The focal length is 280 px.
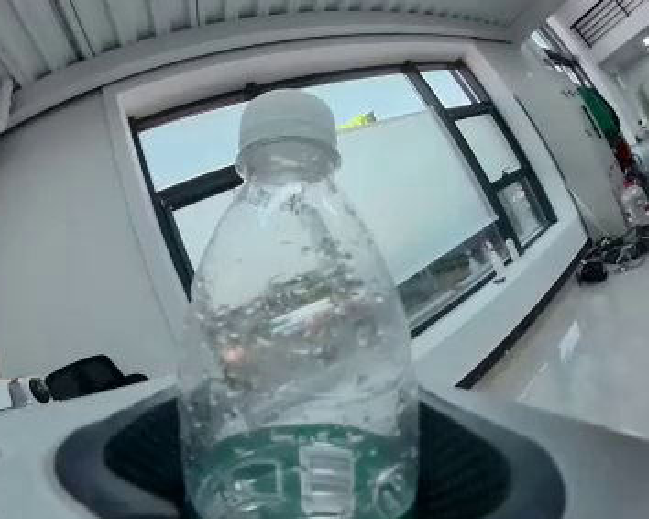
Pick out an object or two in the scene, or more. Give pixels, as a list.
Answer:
- clear plastic bottle (297,402)

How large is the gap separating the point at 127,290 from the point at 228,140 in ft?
3.966

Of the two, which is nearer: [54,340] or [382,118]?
[54,340]

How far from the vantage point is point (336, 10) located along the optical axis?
175.9 centimetres

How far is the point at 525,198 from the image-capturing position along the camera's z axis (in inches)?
102.88

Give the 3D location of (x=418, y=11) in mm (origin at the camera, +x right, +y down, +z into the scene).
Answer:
(973, -2401, 2080)

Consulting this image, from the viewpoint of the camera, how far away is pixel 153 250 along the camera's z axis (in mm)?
1203

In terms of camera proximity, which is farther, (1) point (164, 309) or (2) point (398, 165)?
(2) point (398, 165)

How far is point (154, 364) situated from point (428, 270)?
186.7cm

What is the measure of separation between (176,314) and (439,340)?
1470 millimetres

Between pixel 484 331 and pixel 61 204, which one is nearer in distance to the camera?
pixel 61 204

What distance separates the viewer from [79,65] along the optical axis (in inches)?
43.51

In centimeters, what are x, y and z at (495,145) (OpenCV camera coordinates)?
(183.2, -117.8, 256.6)

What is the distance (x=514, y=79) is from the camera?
2.518 meters

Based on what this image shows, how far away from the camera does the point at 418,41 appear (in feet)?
6.994

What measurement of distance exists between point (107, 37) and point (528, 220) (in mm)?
3898

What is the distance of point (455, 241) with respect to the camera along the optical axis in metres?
2.177

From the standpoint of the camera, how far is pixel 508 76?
249.9 centimetres
